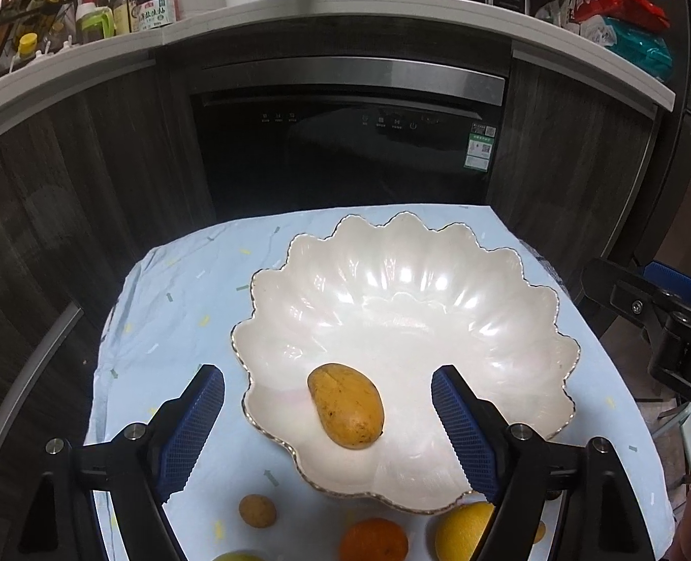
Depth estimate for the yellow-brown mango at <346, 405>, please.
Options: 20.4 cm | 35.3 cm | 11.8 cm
20.4 cm

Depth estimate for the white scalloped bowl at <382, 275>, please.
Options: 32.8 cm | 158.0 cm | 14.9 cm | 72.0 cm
32.8 cm

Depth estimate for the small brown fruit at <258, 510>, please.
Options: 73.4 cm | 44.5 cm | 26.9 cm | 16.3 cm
16.3 cm

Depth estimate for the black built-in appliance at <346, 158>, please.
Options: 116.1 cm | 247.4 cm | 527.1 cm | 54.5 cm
54.5 cm

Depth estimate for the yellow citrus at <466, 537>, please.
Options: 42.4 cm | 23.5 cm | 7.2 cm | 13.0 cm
13.0 cm

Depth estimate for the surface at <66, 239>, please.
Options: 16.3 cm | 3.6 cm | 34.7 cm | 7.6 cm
34.7 cm

